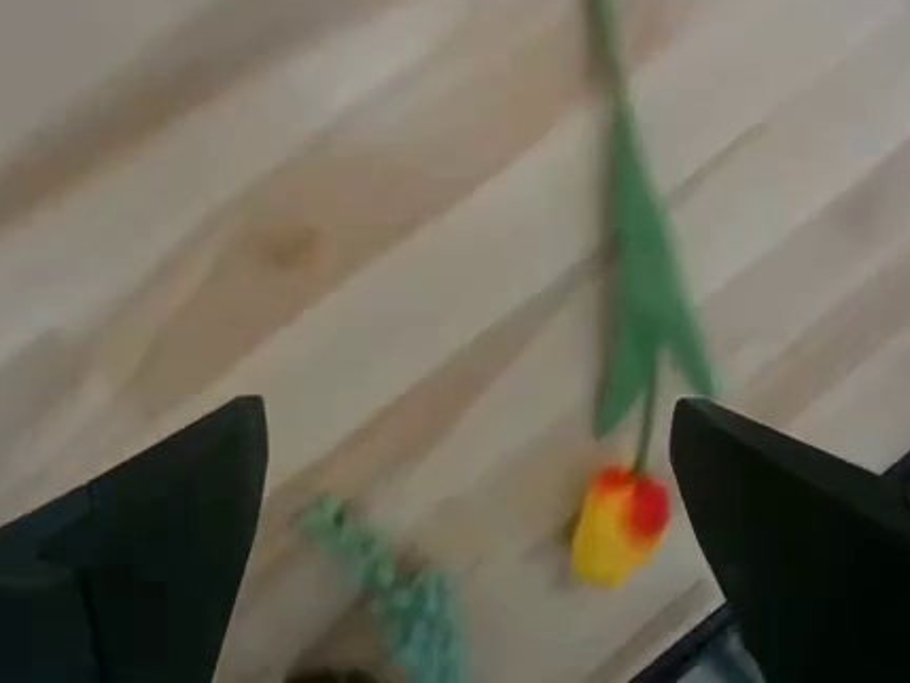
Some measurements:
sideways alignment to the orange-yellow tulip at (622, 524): right by 82 millimeters
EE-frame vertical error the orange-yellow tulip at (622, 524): down by 136 millimeters
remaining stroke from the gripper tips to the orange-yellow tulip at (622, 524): 153 millimeters
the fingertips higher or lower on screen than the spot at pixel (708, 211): lower
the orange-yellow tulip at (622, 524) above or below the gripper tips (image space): below
